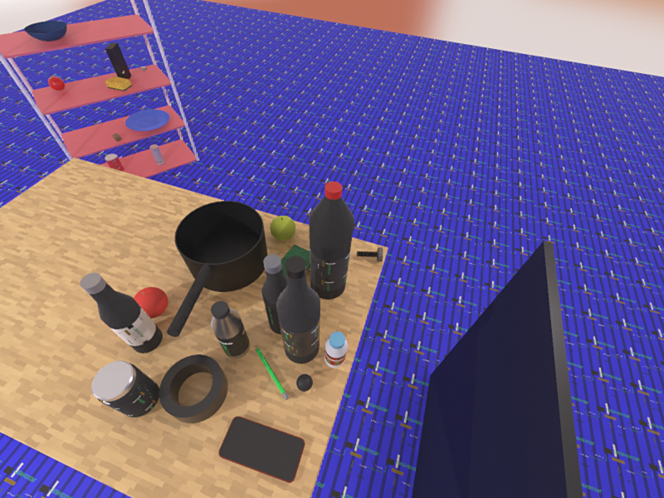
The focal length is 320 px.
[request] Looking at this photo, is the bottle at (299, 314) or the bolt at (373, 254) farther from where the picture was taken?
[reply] The bolt
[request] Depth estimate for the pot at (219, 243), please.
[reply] 870 mm
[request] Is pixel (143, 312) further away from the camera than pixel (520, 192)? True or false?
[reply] False
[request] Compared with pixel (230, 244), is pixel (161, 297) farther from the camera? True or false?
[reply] False
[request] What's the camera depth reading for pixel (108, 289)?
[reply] 543 mm
